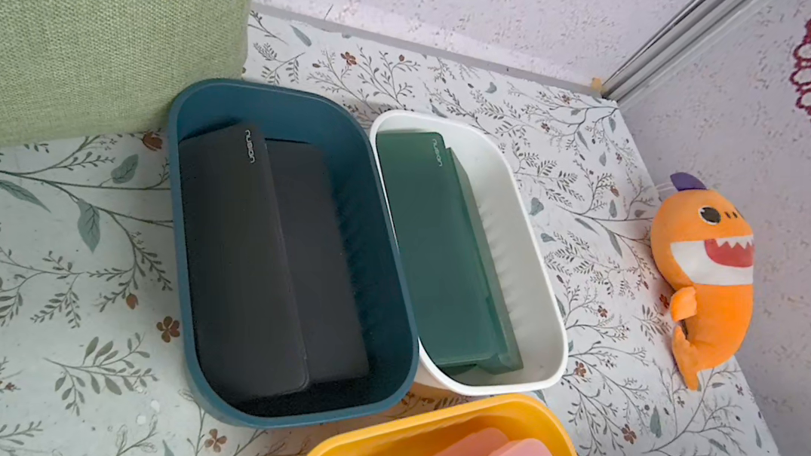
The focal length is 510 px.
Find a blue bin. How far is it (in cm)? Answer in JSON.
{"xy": [296, 116], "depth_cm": 41.9}
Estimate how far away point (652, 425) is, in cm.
52.9
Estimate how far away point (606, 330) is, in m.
0.554
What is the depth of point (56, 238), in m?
0.345
